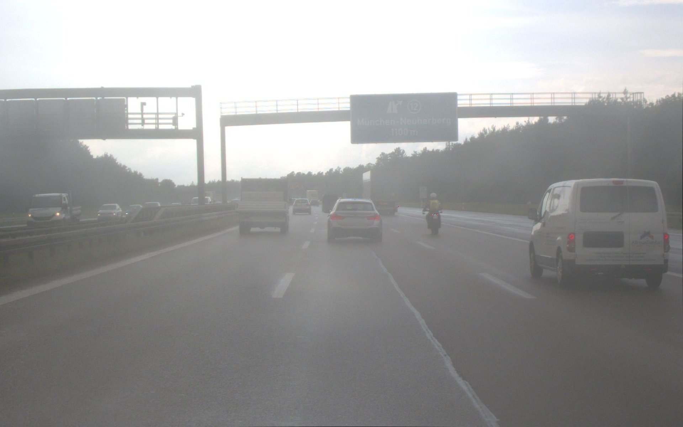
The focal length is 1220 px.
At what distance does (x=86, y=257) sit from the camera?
2706 cm

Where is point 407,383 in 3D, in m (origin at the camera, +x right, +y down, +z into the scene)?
(0.55, 1.38, 9.68)

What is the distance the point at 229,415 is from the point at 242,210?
40.6 m

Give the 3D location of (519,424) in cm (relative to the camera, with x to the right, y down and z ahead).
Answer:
(119, 142, 806)

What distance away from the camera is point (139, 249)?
33.3m

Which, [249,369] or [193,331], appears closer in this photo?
[249,369]

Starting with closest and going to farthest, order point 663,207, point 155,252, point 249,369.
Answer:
1. point 249,369
2. point 663,207
3. point 155,252

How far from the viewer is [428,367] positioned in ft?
34.7

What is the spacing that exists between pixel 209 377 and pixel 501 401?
2.55m

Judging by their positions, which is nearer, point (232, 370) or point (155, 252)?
point (232, 370)

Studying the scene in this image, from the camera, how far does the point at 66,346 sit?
40.6ft

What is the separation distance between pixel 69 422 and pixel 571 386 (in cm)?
394

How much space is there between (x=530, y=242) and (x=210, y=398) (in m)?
10.5

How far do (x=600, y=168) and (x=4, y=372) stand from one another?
1092cm

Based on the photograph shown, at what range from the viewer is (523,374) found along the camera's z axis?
34.2 ft

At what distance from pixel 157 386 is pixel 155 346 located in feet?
8.13

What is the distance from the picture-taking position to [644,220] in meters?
18.5

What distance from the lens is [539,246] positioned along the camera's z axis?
736 inches

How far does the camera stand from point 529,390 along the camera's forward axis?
9.32 m

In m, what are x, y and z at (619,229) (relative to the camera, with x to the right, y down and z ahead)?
(4.27, 0.31, 18.59)

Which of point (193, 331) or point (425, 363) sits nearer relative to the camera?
point (425, 363)

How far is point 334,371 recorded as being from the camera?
1051cm

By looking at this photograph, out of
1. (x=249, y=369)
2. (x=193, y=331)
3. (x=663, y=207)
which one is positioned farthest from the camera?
(x=663, y=207)
